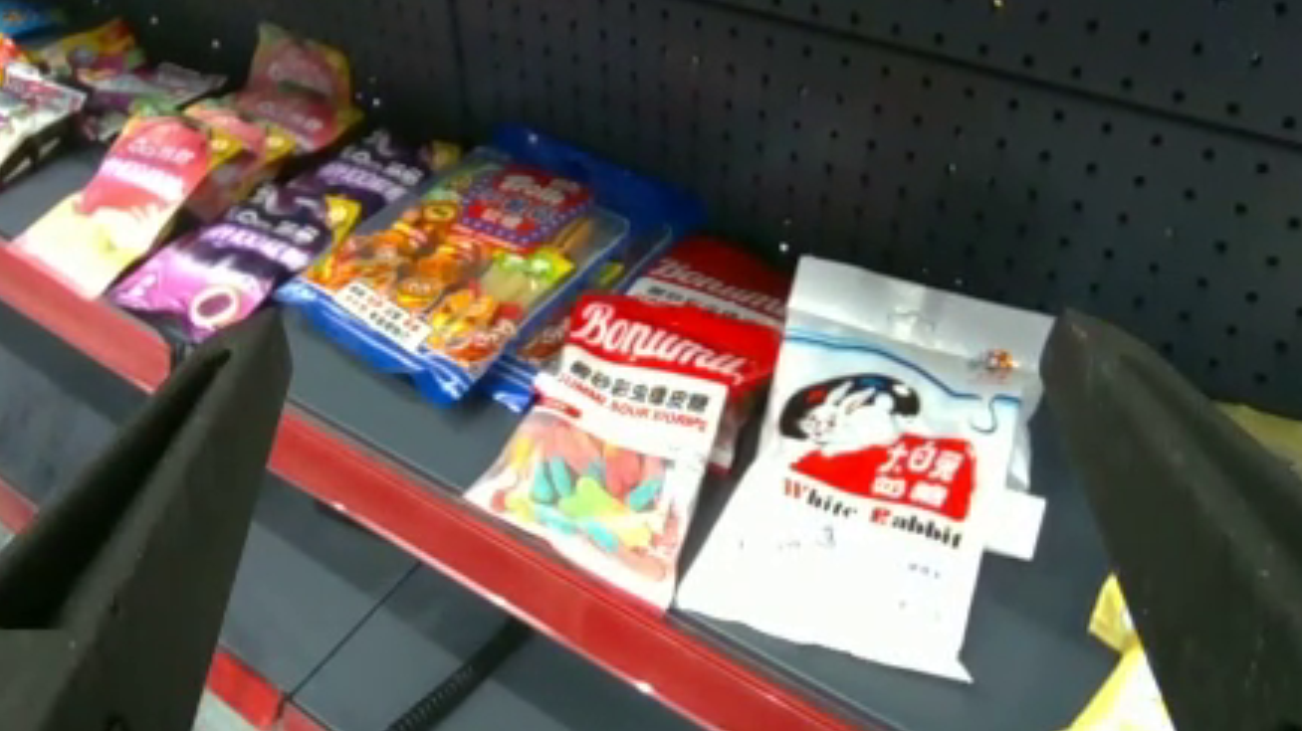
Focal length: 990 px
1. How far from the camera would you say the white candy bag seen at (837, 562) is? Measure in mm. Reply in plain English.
The white candy bag seen at (837, 562) has a depth from the camera of 486 millimeters.
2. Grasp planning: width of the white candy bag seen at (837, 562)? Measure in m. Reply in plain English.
The breadth of the white candy bag seen at (837, 562) is about 0.127 meters.
